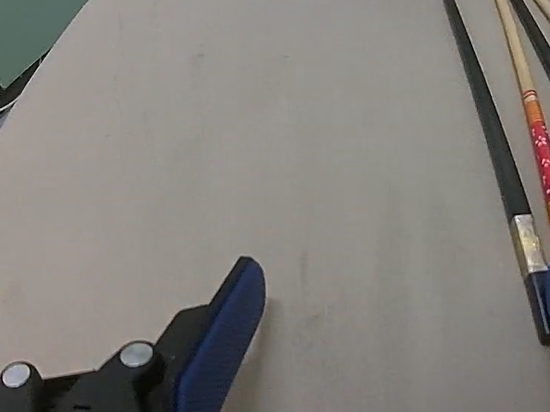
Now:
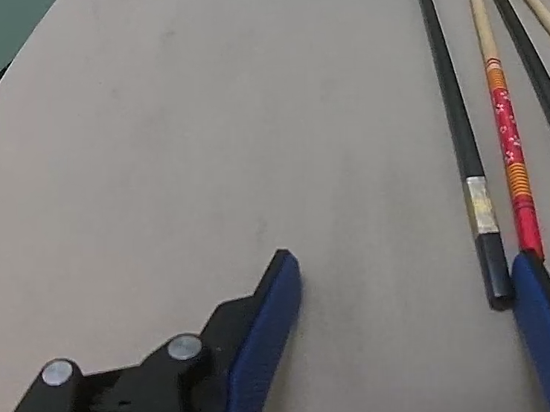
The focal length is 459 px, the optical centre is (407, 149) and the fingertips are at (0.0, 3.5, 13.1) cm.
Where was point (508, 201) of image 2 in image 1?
out of view
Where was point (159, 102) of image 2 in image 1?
[190, 126]
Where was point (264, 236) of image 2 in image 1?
[304, 266]
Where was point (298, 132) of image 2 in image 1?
[336, 163]
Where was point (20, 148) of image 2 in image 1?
[44, 167]
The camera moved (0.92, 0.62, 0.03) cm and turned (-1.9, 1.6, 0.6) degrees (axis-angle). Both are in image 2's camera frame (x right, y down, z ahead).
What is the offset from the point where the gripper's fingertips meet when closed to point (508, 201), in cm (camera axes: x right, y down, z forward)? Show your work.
Match in image 1: out of view, so can't triangulate
Depth by eye ≈ 14.0 cm
Right of the camera = (x - centre x) × depth / focal length = (508 - 407) × 14.0 / 459 = 3.1 cm
Down from the camera = (y - centre y) × depth / focal length = (201 - 149) × 14.0 / 459 = 1.6 cm
From the fingertips = (right, down, depth) - fingertips = (3.1, 1.6, 14.0) - (0.0, 3.5, 13.1) = (3.1, -1.9, 0.9) cm
Would the fingertips close on that exact spot? maybe
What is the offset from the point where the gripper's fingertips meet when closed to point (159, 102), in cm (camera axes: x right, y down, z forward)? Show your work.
Match in image 1: (190, 126)
Lens distortion: too large to triangulate
Depth by eye ≈ 17.4 cm
Right of the camera ≈ -10.5 cm
Down from the camera ≈ -2.0 cm
From the fingertips = (right, down, depth) - fingertips = (-10.5, -2.0, 17.4) - (0.0, 3.5, 13.1) = (-10.5, -5.5, 4.3) cm
Would the fingertips close on that exact spot? no
